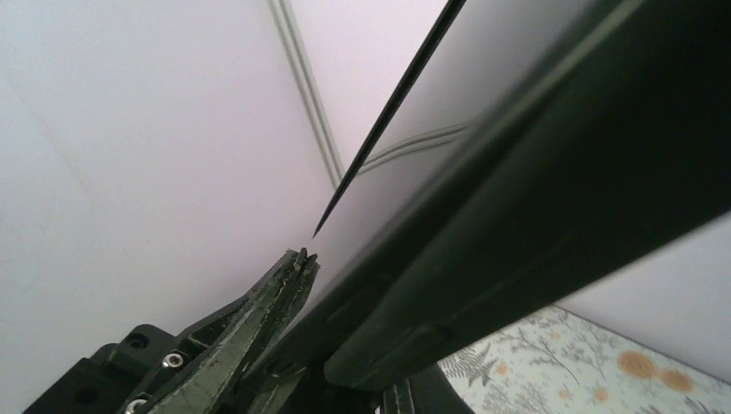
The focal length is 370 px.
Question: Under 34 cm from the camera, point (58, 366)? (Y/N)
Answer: N

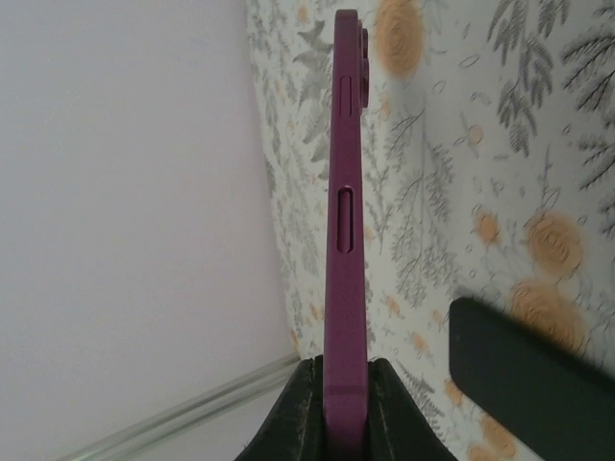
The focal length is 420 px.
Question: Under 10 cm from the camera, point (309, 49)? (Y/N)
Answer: N

